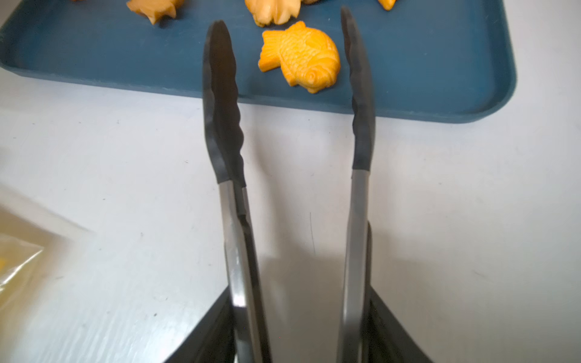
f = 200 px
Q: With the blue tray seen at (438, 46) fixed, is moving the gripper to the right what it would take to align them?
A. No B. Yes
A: B
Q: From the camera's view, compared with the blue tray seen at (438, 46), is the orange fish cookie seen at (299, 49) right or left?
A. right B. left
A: B
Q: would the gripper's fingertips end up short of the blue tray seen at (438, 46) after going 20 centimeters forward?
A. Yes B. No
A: B
